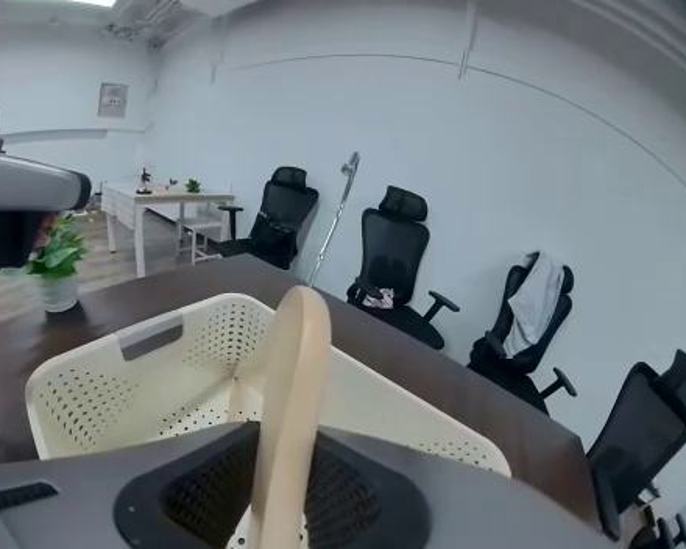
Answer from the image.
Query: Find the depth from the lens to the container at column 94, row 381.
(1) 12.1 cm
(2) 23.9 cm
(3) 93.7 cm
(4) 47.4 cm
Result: 1
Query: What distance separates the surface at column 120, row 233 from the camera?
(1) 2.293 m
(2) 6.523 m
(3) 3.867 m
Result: 1
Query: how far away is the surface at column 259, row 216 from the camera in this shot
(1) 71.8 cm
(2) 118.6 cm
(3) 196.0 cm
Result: 3
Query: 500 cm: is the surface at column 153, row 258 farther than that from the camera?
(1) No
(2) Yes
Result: 1
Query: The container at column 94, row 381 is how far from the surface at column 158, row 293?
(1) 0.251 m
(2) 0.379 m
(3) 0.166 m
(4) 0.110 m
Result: 2
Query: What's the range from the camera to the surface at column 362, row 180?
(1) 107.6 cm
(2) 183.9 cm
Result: 2
